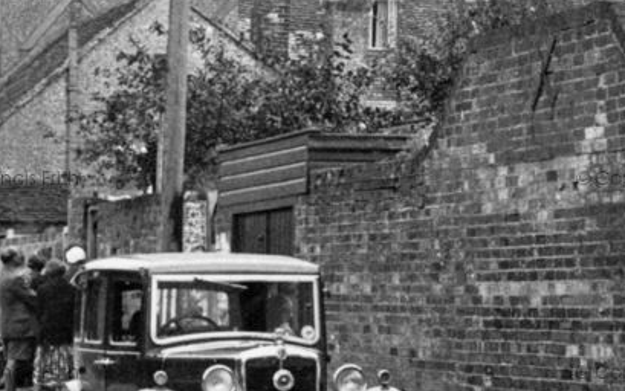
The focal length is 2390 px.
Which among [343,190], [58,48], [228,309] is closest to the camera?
[228,309]

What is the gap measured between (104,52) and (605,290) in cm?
2286

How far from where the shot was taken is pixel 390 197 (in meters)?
20.7

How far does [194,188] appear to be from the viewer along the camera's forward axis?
28119mm

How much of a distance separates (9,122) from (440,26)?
15422 mm

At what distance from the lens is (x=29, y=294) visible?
27.2m

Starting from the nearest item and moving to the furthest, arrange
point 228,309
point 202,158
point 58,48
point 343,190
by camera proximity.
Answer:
point 228,309
point 343,190
point 202,158
point 58,48

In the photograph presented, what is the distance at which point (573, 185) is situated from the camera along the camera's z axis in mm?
17550

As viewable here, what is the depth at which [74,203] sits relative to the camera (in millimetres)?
33024

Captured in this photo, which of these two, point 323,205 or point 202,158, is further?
point 202,158

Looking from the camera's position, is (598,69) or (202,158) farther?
(202,158)

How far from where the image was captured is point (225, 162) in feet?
83.5

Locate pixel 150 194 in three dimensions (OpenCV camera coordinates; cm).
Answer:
(-195, -1, 2878)

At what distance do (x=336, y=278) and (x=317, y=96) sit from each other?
12149 millimetres

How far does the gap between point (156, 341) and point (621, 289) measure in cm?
330

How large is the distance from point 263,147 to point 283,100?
9.67m

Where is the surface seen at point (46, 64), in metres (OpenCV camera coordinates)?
(-4.55, -2.24, 40.99)

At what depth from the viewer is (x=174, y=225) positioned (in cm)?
2445

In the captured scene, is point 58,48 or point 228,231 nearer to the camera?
point 228,231

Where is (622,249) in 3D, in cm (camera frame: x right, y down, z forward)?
(219, 38, 1688)

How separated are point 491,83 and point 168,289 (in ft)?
11.9

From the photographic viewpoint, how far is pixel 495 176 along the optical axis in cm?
1879

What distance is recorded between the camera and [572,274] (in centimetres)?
1755
